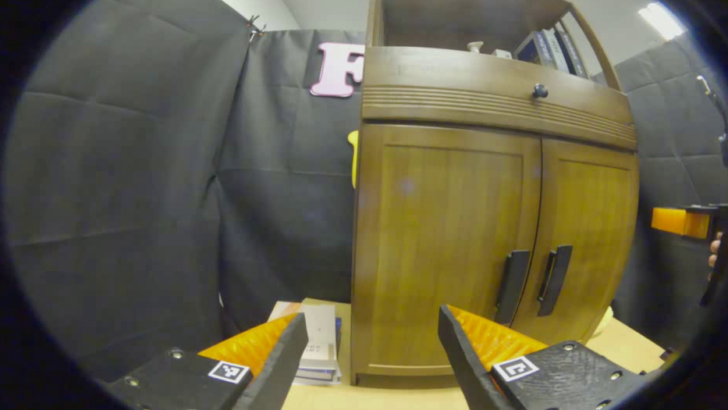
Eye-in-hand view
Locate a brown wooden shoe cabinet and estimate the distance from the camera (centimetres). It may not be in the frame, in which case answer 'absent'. <448, 237>, 11 cm
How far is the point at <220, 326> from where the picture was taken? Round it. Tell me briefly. 26 cm from the camera.
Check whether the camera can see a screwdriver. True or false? False.
